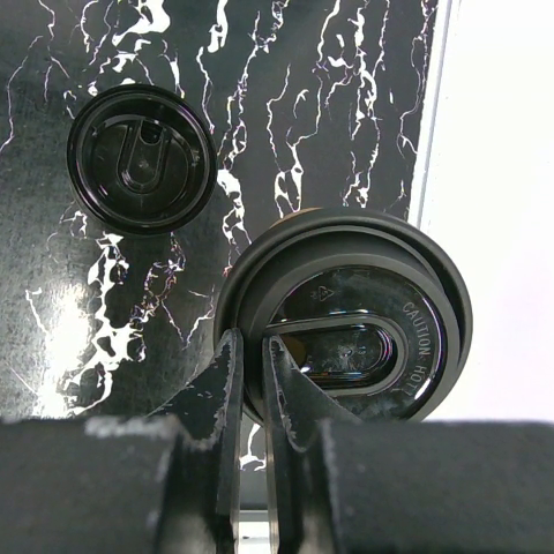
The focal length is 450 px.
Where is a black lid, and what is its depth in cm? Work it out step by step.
Position in the image: (140, 149)
Opposite edges: (141, 84), (141, 233)
Size in pixels = 233 - 84 = 149 px
Real size ~ 8.8 cm
Depth = focal length * real size / size in pixels = 450 * 8.8 / 149 = 26.6 cm
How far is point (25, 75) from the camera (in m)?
0.319
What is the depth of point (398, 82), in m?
0.423
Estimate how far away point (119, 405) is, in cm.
34.3
